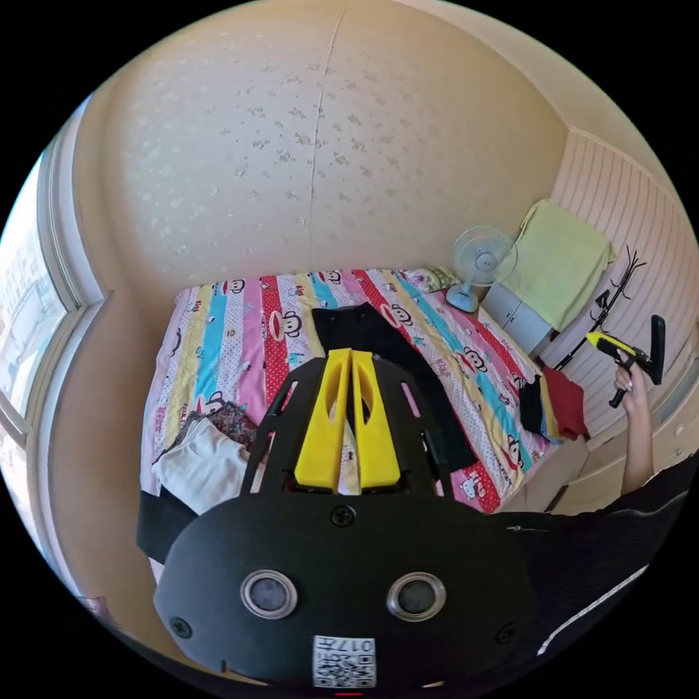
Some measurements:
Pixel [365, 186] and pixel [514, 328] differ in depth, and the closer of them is pixel [365, 186].
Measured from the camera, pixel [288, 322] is 112.4 centimetres away.
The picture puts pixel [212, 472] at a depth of 48.9 centimetres.
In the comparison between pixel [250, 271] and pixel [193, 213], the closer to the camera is pixel [193, 213].
